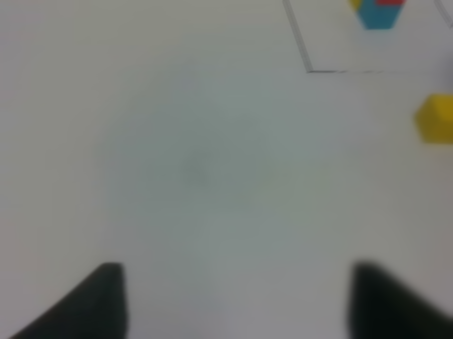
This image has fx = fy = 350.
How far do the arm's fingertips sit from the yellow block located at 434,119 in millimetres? about 341 millimetres
